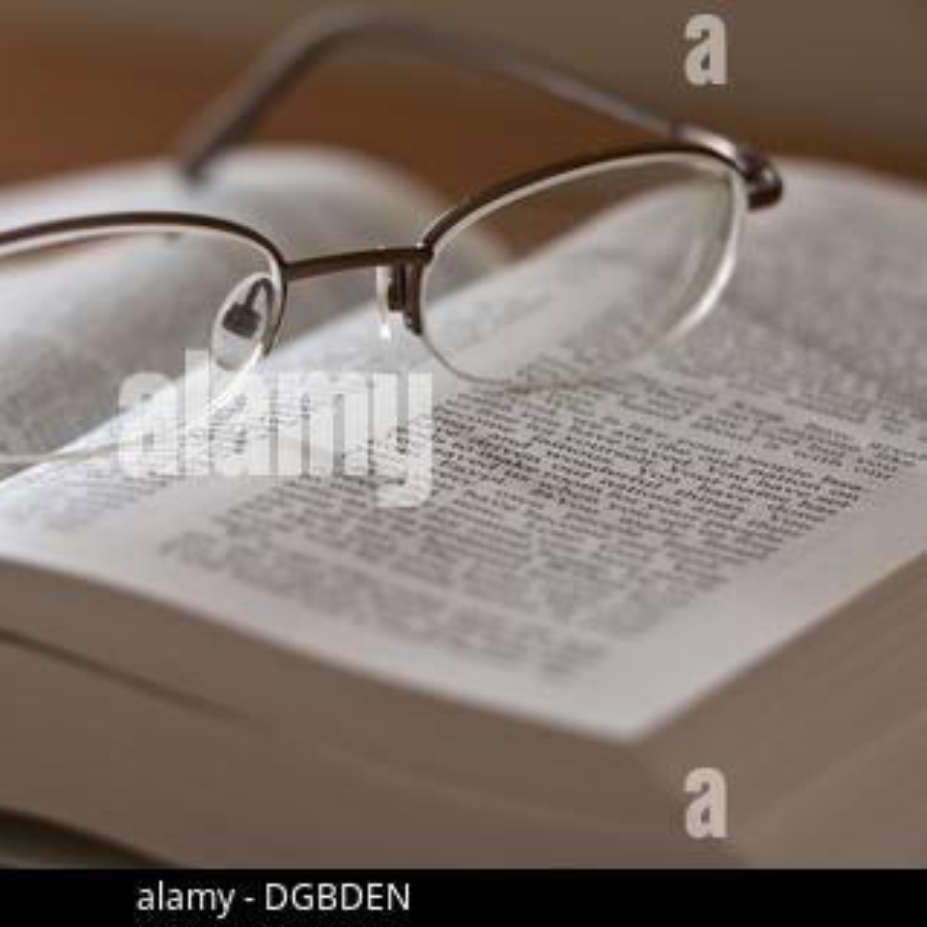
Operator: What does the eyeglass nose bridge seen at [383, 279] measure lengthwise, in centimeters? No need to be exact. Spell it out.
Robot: Two centimetres.
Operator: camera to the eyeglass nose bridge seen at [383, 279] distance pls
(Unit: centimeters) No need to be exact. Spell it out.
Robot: Forty-two centimetres.
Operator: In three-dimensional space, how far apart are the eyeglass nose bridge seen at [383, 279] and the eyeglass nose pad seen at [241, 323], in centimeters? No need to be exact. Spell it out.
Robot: Two centimetres.
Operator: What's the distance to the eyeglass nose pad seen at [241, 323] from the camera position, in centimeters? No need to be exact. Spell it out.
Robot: Forty-one centimetres.
